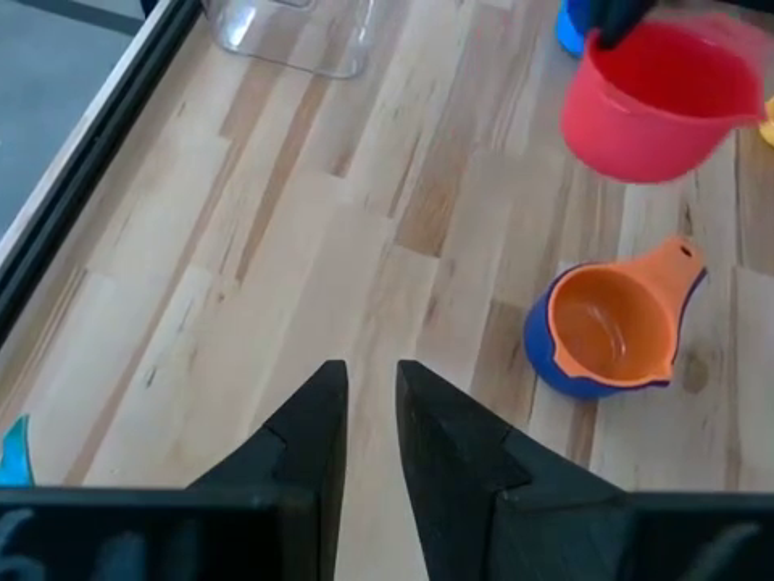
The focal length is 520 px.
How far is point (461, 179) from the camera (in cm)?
43.5
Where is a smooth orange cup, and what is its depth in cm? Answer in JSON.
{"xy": [603, 321], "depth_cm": 37.7}
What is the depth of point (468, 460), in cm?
6.7
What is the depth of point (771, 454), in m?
0.358
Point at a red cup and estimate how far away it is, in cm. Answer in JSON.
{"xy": [665, 91], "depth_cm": 25.5}
